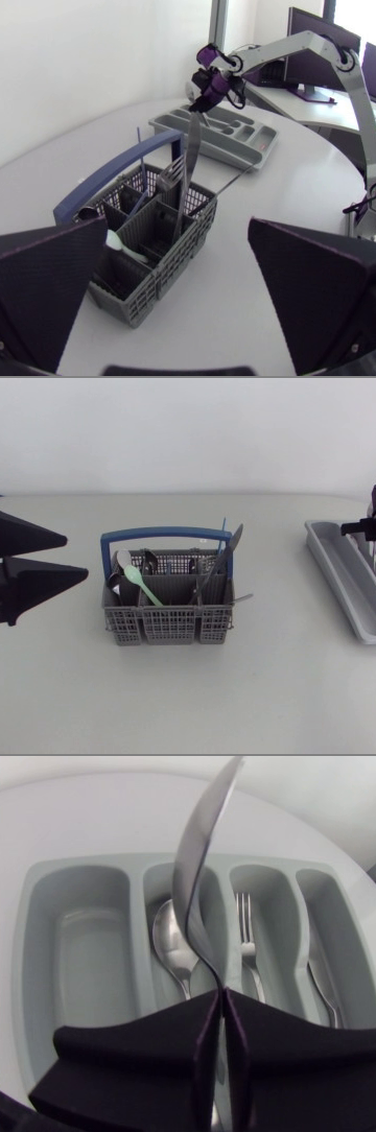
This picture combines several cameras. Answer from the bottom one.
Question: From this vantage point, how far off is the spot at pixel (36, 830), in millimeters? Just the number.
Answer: 230

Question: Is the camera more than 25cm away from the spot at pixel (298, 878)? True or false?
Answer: False.

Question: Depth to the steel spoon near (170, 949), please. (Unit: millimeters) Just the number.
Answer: 187

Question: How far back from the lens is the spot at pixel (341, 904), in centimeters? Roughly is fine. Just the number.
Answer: 20

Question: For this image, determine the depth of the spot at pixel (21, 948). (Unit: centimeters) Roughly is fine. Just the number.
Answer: 13

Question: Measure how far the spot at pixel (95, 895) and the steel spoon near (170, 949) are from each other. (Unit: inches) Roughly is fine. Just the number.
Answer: 3

